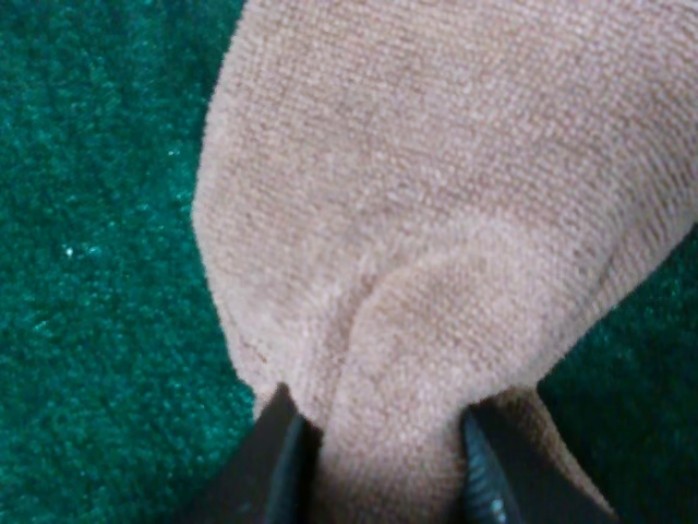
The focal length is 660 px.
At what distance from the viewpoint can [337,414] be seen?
0.10 m

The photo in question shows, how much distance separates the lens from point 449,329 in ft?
0.34

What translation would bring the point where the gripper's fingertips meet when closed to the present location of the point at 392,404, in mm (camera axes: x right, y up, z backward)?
(2, 9, 23)

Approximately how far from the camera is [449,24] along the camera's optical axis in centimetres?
11.8

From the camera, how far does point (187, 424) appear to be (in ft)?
0.43

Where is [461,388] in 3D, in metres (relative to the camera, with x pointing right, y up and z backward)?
(0.016, -0.019, -0.102)

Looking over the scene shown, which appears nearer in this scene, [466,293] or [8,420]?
[466,293]

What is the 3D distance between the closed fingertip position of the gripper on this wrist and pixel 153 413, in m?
0.04

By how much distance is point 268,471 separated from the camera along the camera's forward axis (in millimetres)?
93

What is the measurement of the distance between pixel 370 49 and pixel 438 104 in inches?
0.64

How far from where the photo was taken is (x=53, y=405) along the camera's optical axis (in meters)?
0.14

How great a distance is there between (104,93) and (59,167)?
18 mm

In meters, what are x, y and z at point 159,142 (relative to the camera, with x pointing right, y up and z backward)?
(-0.039, 0.025, -0.133)

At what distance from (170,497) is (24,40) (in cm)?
9.7

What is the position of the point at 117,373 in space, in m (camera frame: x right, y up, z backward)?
(-0.048, -0.022, -0.134)

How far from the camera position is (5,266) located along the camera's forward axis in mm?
136

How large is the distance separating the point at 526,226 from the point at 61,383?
96 millimetres

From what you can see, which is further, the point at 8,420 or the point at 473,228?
the point at 8,420

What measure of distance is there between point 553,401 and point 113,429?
0.09 m

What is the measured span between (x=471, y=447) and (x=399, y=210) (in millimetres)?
41

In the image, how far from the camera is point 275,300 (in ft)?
0.39

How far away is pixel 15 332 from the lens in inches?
5.34

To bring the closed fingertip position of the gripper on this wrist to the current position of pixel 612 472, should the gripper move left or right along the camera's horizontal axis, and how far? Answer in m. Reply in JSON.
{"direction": "right", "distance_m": 0.044}

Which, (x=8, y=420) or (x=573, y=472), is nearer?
(x=573, y=472)
